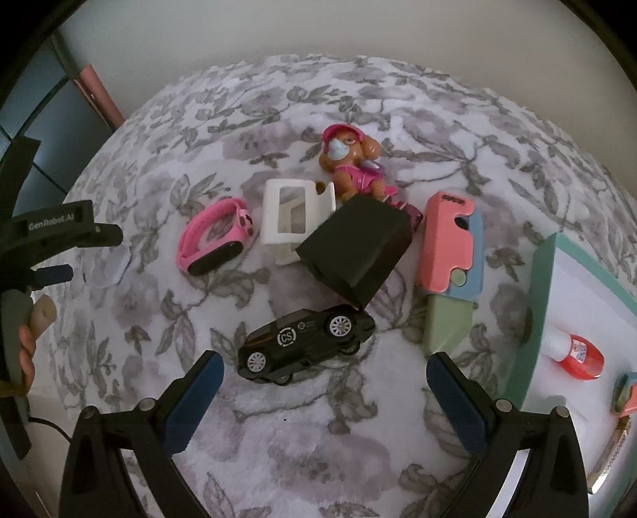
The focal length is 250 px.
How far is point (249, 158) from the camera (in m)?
0.206
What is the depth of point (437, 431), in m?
0.112
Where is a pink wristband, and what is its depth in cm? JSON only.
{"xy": [195, 261], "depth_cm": 15.2}
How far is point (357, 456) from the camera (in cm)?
11.4
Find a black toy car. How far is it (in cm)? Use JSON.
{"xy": [295, 342], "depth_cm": 11.3}
